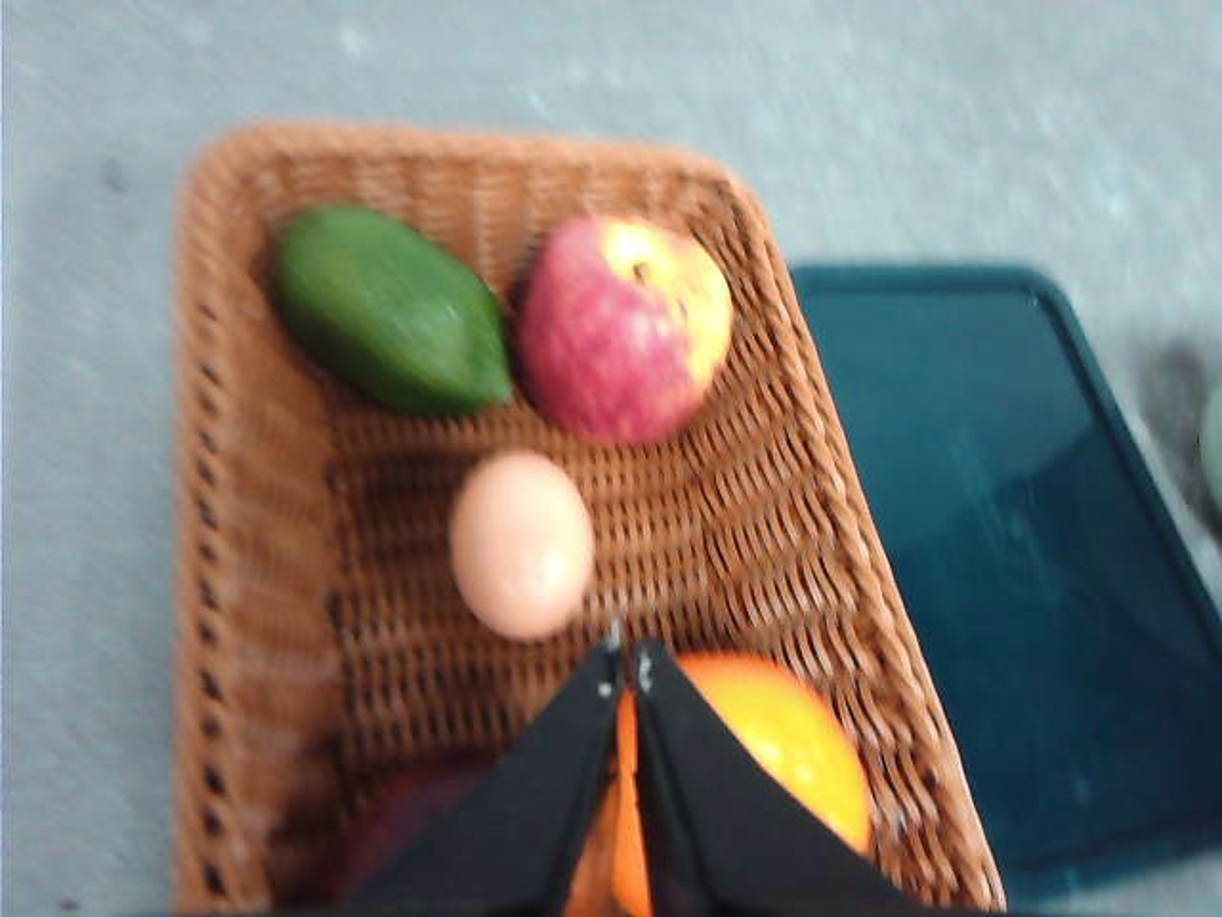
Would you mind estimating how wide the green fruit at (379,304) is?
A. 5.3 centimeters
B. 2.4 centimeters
A.
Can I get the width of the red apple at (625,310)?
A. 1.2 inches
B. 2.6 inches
B.
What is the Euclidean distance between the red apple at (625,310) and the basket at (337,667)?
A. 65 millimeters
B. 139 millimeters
B.
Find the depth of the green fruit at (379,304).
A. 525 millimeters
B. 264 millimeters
B.
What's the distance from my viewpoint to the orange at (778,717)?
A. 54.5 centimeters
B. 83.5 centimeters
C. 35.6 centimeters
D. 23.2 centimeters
D.
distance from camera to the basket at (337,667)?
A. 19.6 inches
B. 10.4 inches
B.
